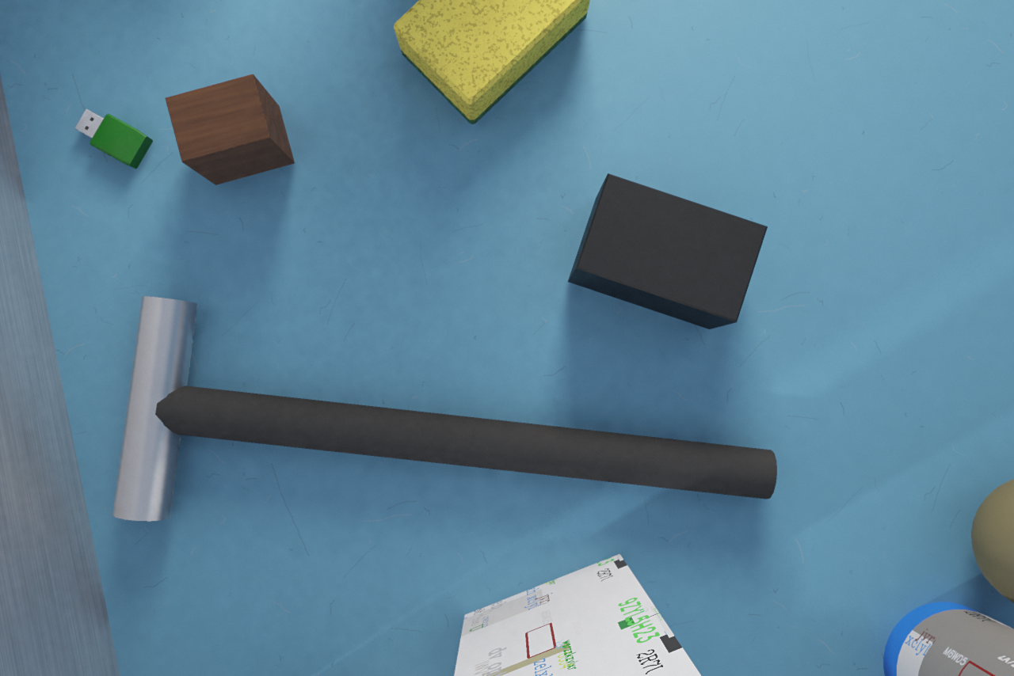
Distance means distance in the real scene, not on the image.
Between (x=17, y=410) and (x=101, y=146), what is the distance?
0.142 meters

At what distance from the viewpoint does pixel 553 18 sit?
0.419 m

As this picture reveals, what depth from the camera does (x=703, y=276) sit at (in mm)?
393

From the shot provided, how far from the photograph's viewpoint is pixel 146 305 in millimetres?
422

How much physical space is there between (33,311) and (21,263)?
2.5cm

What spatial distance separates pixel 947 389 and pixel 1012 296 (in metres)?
0.061

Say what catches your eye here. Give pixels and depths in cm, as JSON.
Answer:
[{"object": "box", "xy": [667, 253], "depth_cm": 39.4}, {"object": "plug", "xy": [115, 138], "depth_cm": 44.2}]

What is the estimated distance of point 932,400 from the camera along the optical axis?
44.4 centimetres

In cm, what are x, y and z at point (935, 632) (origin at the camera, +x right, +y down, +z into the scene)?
(20.7, 14.2, 40.8)

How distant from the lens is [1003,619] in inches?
17.27

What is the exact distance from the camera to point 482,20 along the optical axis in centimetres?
41.9

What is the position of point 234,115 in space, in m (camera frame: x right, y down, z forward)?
(-0.130, -0.106, 0.403)

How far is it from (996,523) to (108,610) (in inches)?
17.41

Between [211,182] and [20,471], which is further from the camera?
[211,182]

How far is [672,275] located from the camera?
0.393 meters

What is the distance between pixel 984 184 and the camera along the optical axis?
45.1cm

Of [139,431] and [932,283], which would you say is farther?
[932,283]

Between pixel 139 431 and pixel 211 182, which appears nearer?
pixel 139 431
